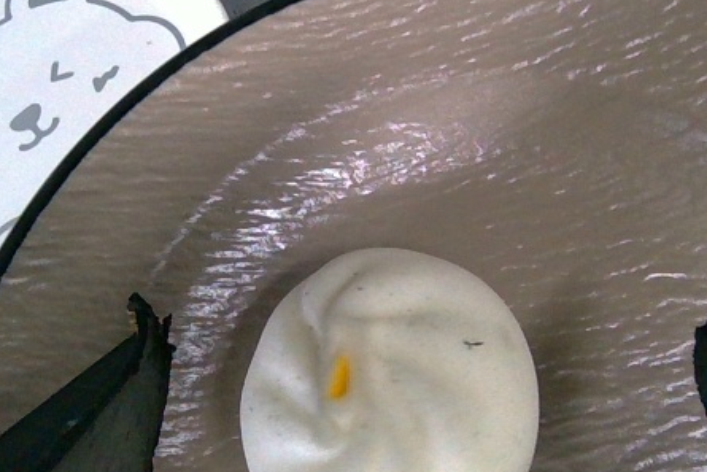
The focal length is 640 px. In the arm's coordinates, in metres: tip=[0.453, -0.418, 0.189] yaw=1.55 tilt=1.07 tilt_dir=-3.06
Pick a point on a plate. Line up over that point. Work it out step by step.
Plate: at (634, 139)
Where the gripper would land: (427, 356)
Offset right in the image ≈ 0.048 m
Offset up in the image ≈ 0.054 m
Image right, in the arm's axes = (cos(yaw), sin(yaw)) = (cos(1.55), sin(1.55)) = (0.021, 1.000)
Image up, in the arm's axes = (-sin(yaw), cos(yaw)) = (-1.000, 0.021)
Move = offset right * image right + offset up * image up = 0.048 * (0.021, 1.000) + 0.054 * (-1.000, 0.021) = (-0.053, 0.049) m
Target = tip + move = (0.453, -0.418) + (-0.053, 0.049) = (0.400, -0.369) m
Length of the move = sqrt((-0.053)^2 + 0.049^2) = 0.072 m
Lined up already (within 0.02 m)? 0.072 >= 0.02, so no
